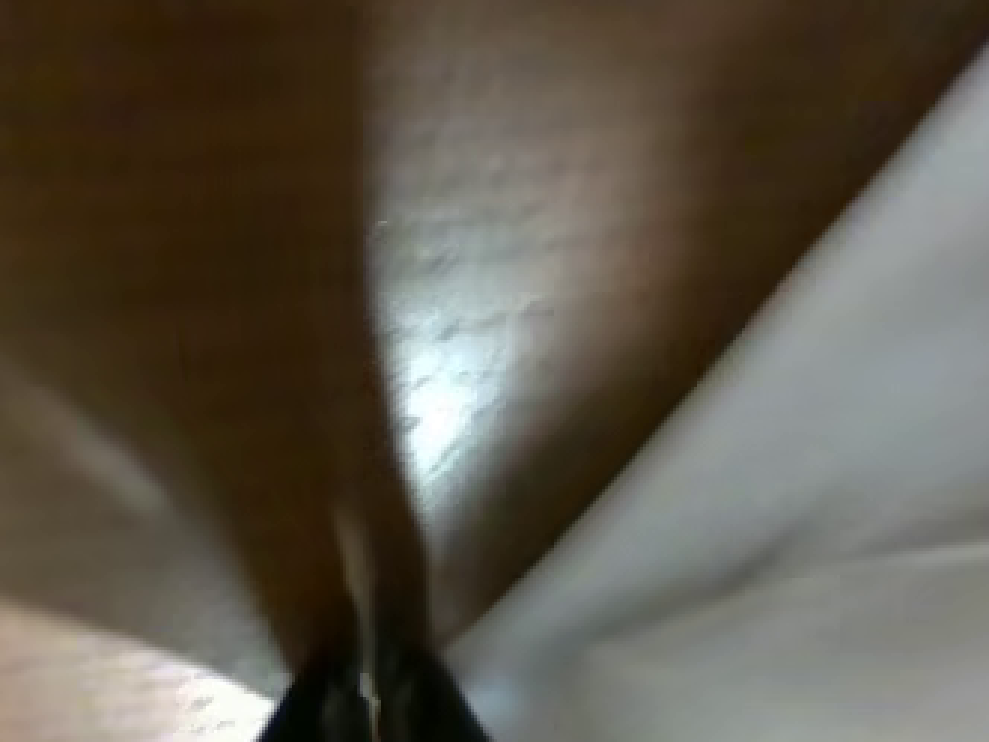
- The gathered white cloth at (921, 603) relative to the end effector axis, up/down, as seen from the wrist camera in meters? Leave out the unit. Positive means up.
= +0.009
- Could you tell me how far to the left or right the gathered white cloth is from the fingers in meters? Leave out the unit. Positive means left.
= -0.055
